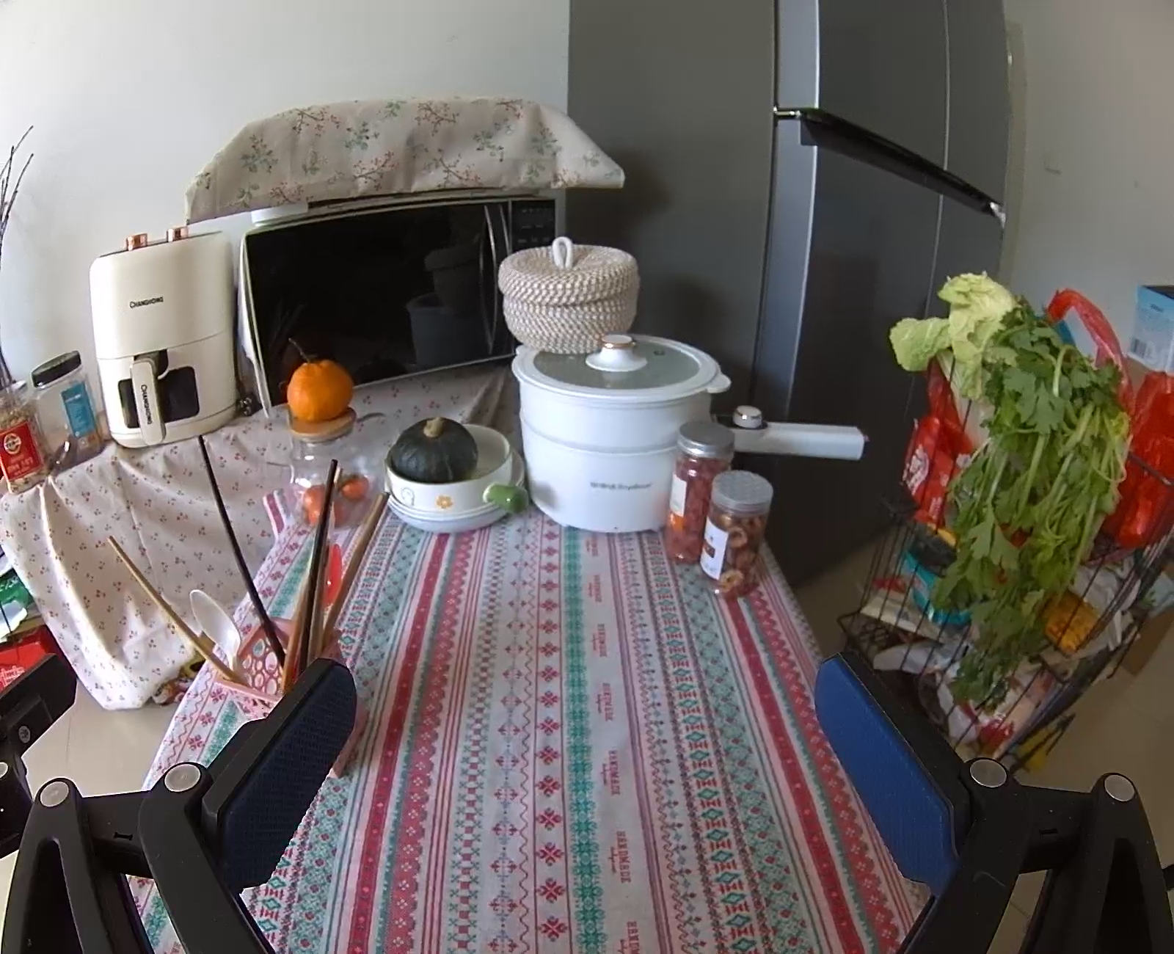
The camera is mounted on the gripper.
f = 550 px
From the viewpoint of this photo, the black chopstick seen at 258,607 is 353 mm away.
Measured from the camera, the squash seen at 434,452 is 604 mm away.
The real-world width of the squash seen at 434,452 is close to 105 mm.
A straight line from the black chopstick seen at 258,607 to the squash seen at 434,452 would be 294 mm long.
